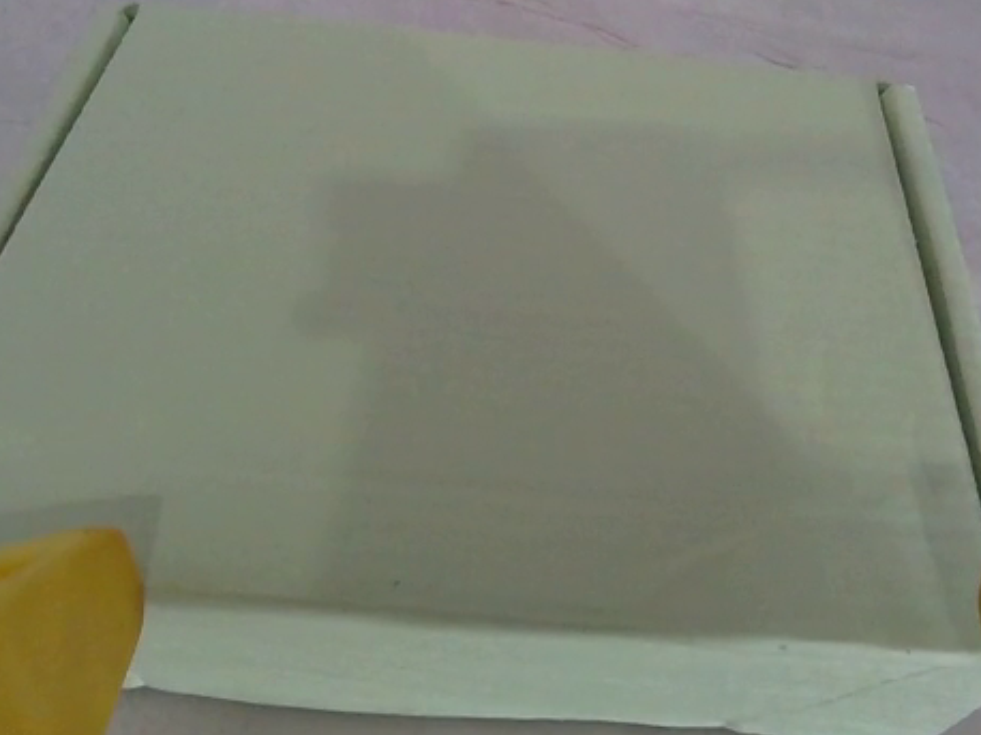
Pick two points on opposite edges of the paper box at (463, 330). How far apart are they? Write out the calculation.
Actual size ≈ 11.1 cm
Endpoints: (424, 713), (493, 44)
Size in the image = √((493 - 424)² + (713 - 44)²) = 673 px
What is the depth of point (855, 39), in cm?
23.4
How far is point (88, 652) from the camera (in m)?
0.085
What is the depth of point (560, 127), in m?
0.144
